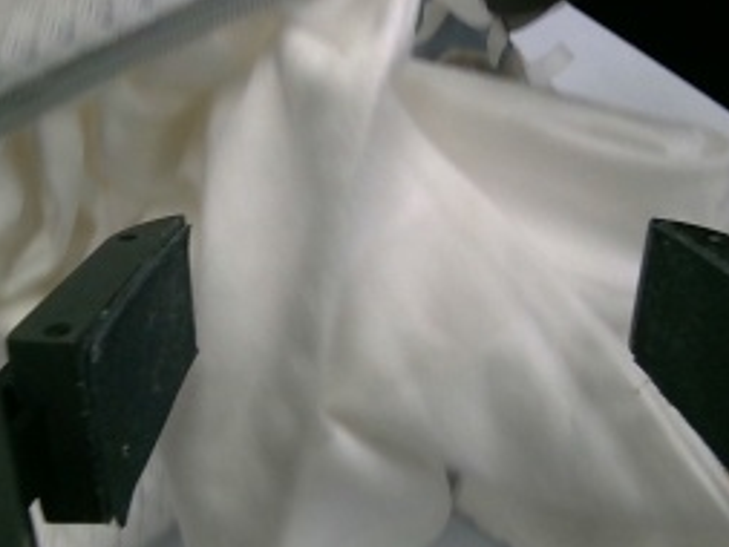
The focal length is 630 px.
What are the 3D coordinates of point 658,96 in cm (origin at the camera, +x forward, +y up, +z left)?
(37.7, 10.8, -17.8)

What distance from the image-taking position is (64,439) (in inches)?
2.69

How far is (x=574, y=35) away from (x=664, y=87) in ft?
0.21

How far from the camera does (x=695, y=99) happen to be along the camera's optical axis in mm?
392

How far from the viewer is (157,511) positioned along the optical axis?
0.569ft

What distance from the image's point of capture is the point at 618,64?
14.95 inches

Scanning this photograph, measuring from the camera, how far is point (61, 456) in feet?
0.23

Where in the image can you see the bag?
(1, 18)

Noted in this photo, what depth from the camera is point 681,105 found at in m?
0.38

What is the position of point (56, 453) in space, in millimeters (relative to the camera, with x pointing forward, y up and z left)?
(69, -20, 34)

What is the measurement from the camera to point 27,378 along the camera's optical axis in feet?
0.22

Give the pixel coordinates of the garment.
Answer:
(347,335)

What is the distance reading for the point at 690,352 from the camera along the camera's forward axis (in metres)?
0.08
